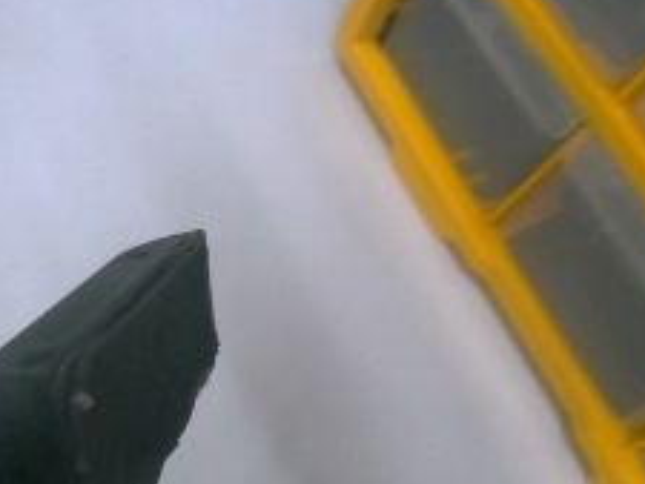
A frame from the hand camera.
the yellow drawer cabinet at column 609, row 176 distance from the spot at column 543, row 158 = 3.4 centimetres
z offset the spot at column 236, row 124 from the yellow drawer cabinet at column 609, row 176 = 8.4 centimetres
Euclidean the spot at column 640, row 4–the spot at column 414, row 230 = 15.2 centimetres
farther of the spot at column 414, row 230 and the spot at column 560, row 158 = The spot at column 414, row 230
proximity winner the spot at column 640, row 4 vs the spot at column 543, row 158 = The spot at column 640, row 4
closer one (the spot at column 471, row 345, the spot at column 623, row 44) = The spot at column 623, row 44
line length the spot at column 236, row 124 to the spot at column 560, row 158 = 15.6 centimetres
